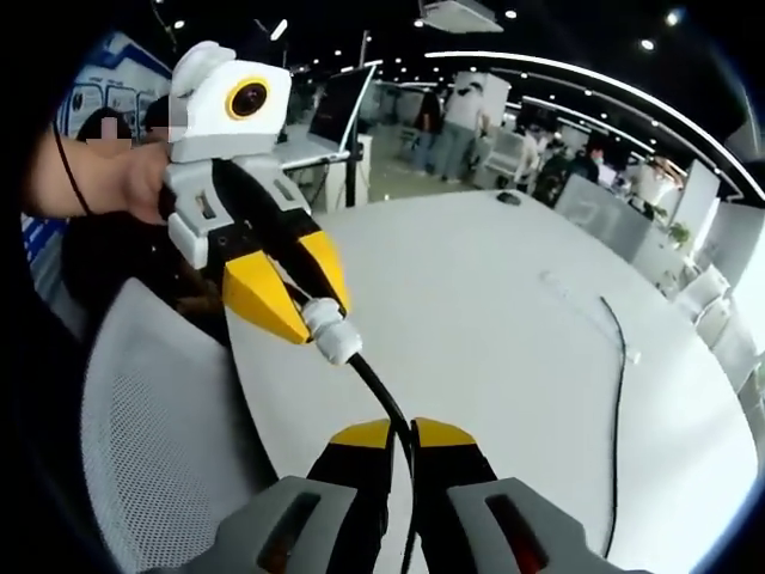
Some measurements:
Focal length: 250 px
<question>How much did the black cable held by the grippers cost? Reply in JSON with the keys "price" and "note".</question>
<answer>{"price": null, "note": "The photo doesn't show what the cable cost, so I can't tell."}</answer>
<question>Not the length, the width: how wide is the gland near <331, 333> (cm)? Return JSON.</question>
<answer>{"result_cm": 1.8}</answer>
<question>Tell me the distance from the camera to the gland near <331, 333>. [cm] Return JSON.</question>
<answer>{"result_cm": 10.7}</answer>
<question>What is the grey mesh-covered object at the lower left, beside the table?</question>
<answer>The back of a chair</answer>
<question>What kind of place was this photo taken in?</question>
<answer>A large open-plan office</answer>
